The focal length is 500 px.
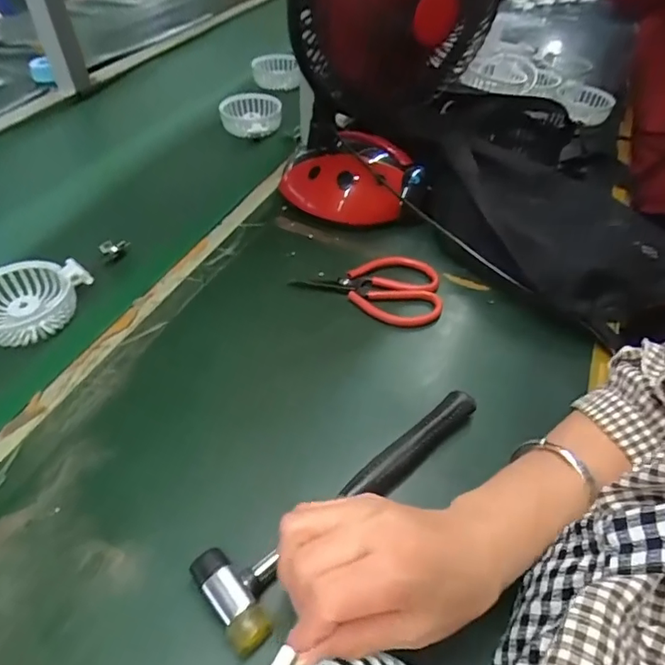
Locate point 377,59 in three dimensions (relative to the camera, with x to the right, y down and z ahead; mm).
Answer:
(41, -248, 455)

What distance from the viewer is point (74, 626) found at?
30.2 centimetres

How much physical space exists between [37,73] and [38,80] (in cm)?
1.2

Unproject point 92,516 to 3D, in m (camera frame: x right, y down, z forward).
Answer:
(-0.168, 0.129, 0.353)

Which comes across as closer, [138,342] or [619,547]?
[619,547]

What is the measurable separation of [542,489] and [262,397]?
0.779 ft

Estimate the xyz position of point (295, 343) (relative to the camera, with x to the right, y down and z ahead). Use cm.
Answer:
(-3.4, 1.0, 46.3)

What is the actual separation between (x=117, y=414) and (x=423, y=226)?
1.166 feet

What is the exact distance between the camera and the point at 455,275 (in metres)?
0.518

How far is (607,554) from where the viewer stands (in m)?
0.223

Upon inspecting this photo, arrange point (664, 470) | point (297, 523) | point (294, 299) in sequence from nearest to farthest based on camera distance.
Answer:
point (664, 470)
point (297, 523)
point (294, 299)

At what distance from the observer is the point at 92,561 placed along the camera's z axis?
32.4 cm

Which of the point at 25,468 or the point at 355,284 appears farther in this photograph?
the point at 355,284

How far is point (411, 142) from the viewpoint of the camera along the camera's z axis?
0.578 metres

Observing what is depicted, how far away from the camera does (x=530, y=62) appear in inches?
26.19

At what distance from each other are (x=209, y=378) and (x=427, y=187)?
0.314 meters

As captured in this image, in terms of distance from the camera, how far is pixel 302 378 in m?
0.452

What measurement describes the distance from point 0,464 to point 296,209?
37.6 cm

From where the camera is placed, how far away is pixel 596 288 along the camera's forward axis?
460 mm

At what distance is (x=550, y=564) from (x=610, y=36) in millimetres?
866

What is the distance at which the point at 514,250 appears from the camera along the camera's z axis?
0.479 metres

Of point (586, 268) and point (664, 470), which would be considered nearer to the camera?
point (664, 470)

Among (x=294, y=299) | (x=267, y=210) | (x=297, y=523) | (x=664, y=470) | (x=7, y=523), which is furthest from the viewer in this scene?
(x=267, y=210)
